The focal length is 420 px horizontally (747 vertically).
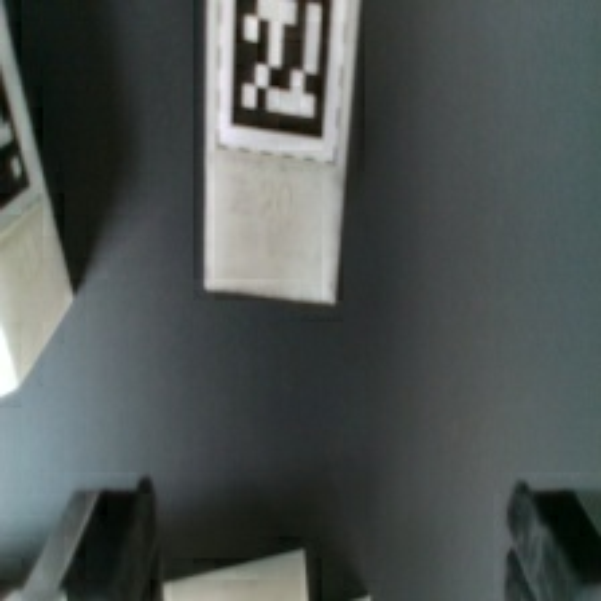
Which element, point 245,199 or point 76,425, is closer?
point 245,199

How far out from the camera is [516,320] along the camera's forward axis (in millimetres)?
139

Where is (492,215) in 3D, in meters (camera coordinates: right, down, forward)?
(0.058, -0.014, 0.131)

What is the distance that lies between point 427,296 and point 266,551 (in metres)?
0.07

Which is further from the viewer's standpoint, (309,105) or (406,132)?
(406,132)

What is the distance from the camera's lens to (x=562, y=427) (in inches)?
5.89

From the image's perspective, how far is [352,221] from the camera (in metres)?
0.13

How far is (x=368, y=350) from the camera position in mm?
137

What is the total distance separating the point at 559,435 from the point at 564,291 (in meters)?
0.03

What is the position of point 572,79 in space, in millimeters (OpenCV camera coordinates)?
(78, -36, 124)

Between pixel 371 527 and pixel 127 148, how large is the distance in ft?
0.35

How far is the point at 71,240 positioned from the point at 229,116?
6.2cm

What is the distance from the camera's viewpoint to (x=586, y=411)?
149 mm

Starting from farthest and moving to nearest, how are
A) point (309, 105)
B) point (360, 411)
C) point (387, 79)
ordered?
point (360, 411), point (387, 79), point (309, 105)

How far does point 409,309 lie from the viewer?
135mm

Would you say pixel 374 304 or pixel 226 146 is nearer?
pixel 226 146

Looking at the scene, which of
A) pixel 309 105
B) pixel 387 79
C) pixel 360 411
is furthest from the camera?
pixel 360 411

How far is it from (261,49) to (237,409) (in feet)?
0.23

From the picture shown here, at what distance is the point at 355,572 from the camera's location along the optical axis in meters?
0.15

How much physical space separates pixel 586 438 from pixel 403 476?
0.07 m

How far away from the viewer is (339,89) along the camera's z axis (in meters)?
0.09

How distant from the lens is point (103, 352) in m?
0.13

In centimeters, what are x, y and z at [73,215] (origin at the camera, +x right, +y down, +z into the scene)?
(-6.5, -1.3, 12.0)
